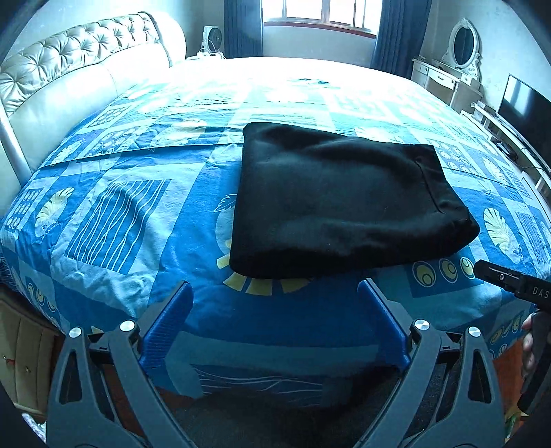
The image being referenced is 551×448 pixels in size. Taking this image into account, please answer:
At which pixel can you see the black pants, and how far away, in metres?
(338, 200), 0.202 metres

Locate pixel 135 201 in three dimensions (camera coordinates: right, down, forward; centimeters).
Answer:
(-20.1, -3.1, 25.5)

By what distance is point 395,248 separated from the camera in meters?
0.168

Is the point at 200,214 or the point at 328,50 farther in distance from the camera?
the point at 328,50

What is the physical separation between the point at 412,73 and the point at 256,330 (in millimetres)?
3591

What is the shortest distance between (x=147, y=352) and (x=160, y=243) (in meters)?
0.178

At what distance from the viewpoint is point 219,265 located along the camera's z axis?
199mm

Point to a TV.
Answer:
[523, 103]

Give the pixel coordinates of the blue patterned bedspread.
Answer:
[137, 214]

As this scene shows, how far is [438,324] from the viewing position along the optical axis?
0.506 feet

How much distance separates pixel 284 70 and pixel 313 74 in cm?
14.5

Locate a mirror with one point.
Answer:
[465,46]

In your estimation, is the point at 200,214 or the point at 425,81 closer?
the point at 200,214

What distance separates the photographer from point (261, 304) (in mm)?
178

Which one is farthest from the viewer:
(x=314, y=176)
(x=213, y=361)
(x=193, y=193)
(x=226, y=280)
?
(x=193, y=193)

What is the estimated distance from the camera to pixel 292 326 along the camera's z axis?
16.7 cm

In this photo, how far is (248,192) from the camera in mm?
197

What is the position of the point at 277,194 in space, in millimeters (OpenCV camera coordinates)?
(2, -26, 197)

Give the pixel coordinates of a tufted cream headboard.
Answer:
(69,79)

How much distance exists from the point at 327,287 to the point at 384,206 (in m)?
0.103

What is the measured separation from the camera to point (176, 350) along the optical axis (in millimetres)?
151

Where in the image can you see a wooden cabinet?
[20, 351]

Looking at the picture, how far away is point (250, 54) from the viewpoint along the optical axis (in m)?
2.191
